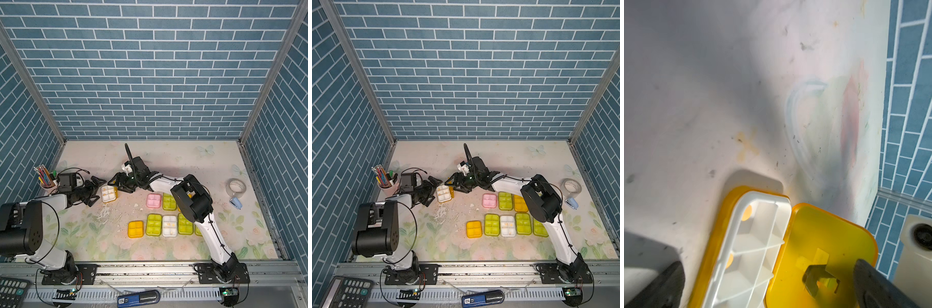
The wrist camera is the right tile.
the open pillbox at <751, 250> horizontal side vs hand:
left
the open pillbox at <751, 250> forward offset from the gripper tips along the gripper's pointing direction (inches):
0.7
